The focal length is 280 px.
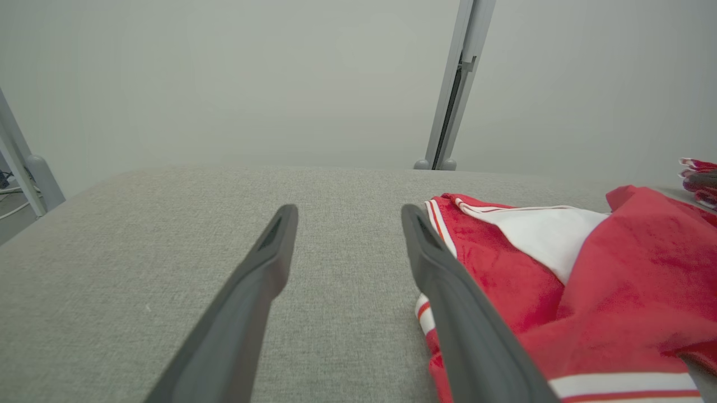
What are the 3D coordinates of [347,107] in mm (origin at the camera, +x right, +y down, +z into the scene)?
(-24, -207, 652)

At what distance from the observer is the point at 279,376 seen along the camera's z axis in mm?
154

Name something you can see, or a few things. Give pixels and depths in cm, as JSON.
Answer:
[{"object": "pale wall", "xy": [224, 73], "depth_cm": 58.4}]

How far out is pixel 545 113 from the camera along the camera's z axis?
71.5cm

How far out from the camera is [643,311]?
0.536 feet

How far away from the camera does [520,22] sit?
1.961 feet

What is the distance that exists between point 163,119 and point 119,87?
0.102 metres

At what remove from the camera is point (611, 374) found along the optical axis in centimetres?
14.2

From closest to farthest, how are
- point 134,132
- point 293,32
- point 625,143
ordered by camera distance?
1. point 293,32
2. point 134,132
3. point 625,143

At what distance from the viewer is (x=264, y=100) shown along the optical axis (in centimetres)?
62.4

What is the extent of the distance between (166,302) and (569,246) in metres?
0.307

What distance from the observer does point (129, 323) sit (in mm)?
174

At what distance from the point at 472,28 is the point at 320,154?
457 mm

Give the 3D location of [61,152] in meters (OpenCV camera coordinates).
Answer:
(-0.713, -0.101, 0.627)

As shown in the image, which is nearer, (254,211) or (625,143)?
(254,211)

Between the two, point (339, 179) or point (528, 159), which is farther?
point (528, 159)

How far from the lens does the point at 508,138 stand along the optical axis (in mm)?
745

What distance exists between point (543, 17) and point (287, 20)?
56.3cm
